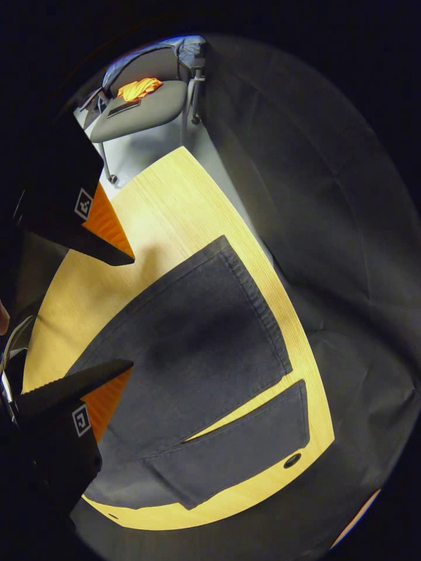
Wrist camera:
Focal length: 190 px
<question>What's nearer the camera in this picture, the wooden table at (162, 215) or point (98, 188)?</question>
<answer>point (98, 188)</answer>
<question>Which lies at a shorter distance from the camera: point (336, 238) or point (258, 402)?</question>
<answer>point (258, 402)</answer>
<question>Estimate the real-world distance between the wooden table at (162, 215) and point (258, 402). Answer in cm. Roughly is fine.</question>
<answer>29</answer>
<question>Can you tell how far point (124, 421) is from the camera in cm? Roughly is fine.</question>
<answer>19</answer>
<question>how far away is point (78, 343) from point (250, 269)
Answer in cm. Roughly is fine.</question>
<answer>28</answer>
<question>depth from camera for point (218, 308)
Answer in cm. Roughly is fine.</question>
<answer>21</answer>
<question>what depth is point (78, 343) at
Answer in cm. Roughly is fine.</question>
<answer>19</answer>
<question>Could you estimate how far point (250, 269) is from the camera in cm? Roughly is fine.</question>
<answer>22</answer>
